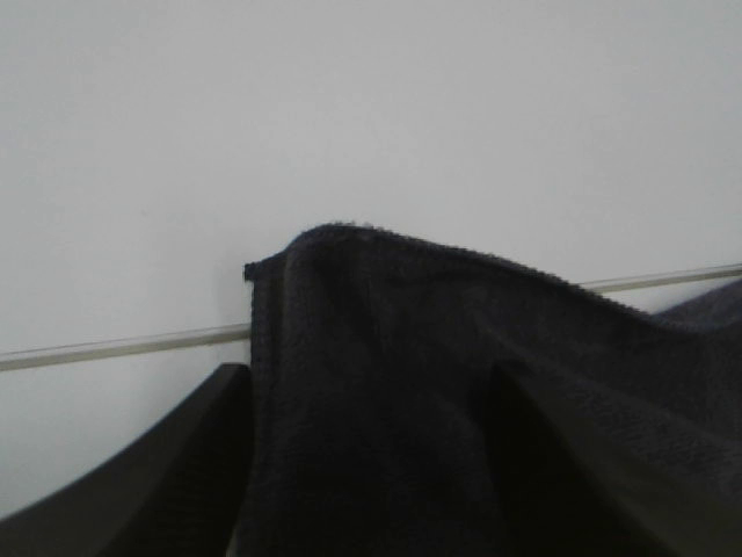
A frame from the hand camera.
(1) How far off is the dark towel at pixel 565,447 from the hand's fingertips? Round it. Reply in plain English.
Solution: Distance from the fingertips to the dark towel at pixel 565,447: 2 inches.
